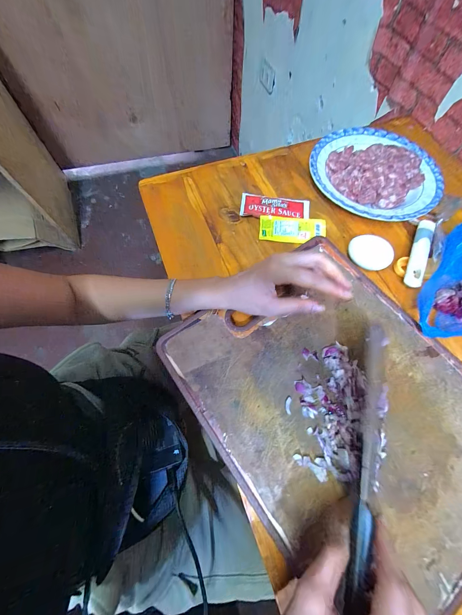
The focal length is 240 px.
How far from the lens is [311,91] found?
2.658 ft

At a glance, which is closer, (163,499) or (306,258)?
(306,258)

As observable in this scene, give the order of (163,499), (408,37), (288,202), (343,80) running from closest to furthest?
(163,499) → (288,202) → (408,37) → (343,80)

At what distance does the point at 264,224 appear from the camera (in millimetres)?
380

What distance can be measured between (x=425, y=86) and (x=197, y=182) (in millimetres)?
493

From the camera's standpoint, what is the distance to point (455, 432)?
10.30 inches

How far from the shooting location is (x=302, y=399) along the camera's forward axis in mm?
273

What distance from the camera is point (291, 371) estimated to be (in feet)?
0.94

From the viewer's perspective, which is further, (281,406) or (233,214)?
(233,214)

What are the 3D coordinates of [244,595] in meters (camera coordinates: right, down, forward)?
(0.022, 0.478, 0.389)

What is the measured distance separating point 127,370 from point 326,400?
13.50 inches

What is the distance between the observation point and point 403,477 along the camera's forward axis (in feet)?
0.81

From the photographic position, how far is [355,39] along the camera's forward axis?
0.58 m

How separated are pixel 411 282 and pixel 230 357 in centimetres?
27.6

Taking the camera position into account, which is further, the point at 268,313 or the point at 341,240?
the point at 341,240

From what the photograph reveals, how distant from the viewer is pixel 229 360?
0.957 ft

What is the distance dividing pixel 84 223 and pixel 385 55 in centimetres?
138.2

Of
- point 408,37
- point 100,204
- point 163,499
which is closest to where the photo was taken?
point 163,499

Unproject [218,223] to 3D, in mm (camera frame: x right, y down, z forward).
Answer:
(-21, -139, 388)

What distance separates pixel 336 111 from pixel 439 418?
0.89 metres

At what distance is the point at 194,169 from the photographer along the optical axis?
432mm

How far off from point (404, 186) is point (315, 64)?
656 millimetres

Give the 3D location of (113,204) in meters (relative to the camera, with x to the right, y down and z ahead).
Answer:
(-0.677, -0.594, 1.350)
